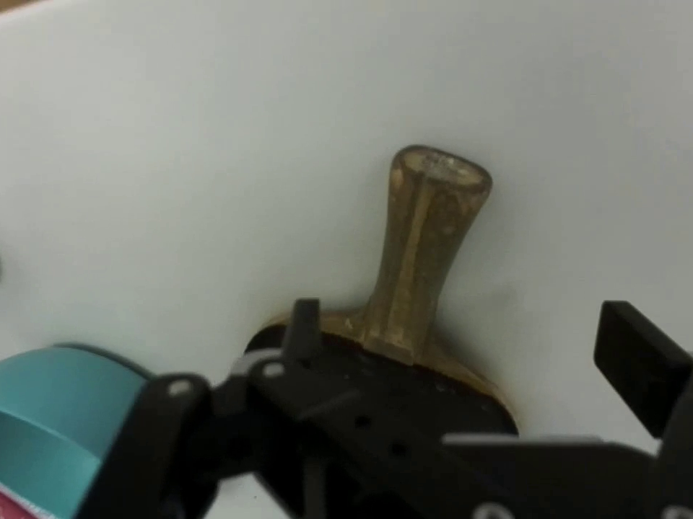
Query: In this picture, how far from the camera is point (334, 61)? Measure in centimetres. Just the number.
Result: 16.6
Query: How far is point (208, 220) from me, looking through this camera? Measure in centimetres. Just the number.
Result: 23.5
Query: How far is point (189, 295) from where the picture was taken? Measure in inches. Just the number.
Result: 10.9
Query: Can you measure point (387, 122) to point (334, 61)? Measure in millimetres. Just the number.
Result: 25
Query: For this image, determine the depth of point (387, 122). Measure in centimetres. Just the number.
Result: 17.5
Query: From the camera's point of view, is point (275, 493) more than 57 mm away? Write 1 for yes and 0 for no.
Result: 1
